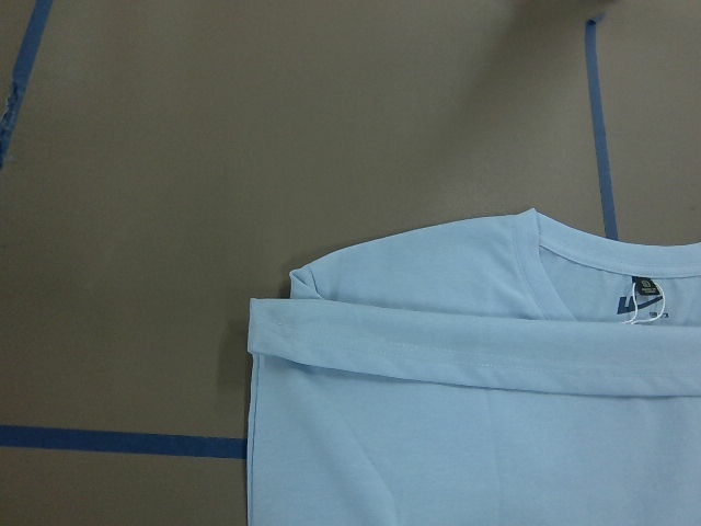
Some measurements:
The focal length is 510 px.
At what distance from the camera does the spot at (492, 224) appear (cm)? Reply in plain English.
The spot at (492, 224) lies at roughly 33.9 cm from the camera.
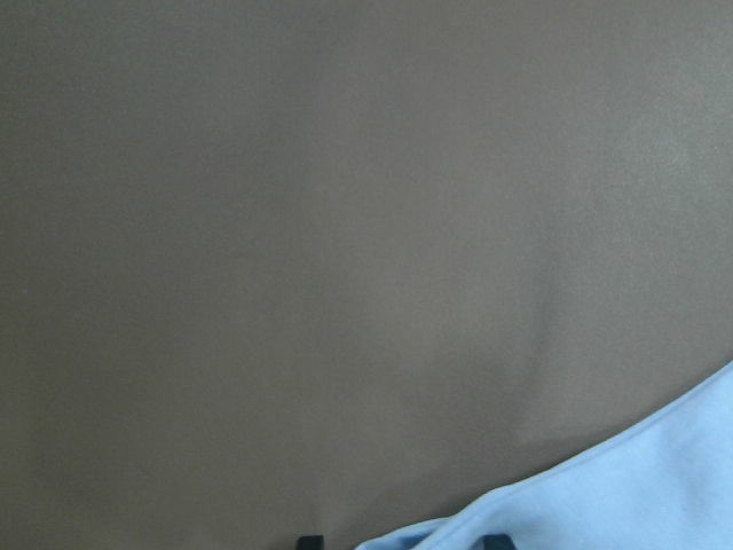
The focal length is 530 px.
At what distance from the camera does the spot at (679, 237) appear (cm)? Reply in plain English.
The spot at (679, 237) lies at roughly 17.8 cm from the camera.
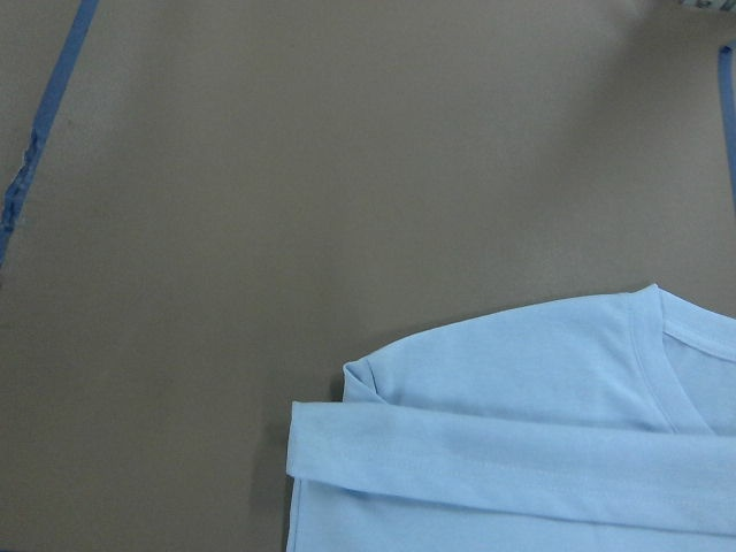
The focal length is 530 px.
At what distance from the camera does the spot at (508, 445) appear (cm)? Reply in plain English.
The spot at (508, 445) lies at roughly 25.0 cm from the camera.
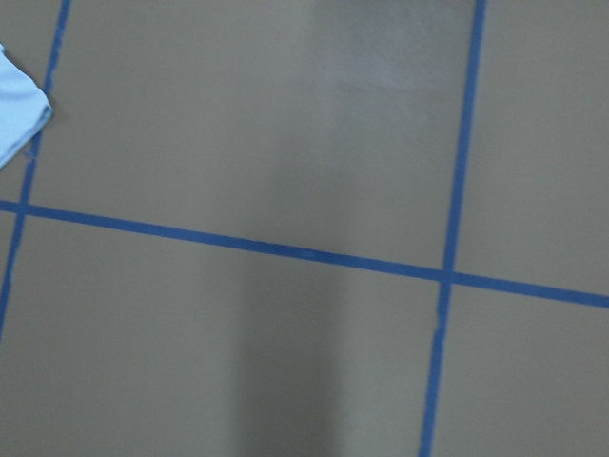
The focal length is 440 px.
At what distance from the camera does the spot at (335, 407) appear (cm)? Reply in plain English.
The spot at (335, 407) lies at roughly 37.9 cm from the camera.
